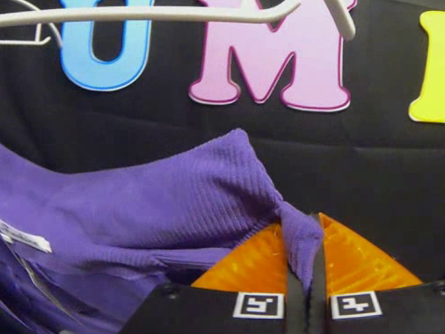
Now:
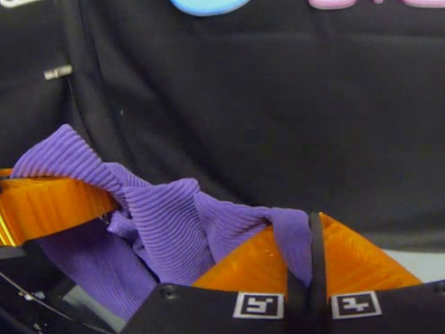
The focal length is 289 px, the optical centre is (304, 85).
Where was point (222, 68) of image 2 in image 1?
[99, 147]
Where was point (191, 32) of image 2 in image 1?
[76, 103]
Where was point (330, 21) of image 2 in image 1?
[210, 117]
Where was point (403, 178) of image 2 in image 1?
hidden
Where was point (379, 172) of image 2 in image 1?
hidden
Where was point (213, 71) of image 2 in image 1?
[91, 147]
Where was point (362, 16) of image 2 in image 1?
[243, 115]
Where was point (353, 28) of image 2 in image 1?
[228, 126]
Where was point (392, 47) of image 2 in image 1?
[269, 149]
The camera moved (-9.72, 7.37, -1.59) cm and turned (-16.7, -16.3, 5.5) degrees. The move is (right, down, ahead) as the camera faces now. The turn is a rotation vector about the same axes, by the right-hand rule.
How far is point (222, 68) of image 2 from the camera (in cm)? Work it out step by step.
Match in image 1: (99, 147)
Lens distortion: too large to triangulate
Depth ≈ 75.1 cm
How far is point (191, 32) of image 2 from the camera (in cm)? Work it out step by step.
Match in image 1: (76, 103)
Lens distortion: too large to triangulate
Depth ≈ 72.3 cm
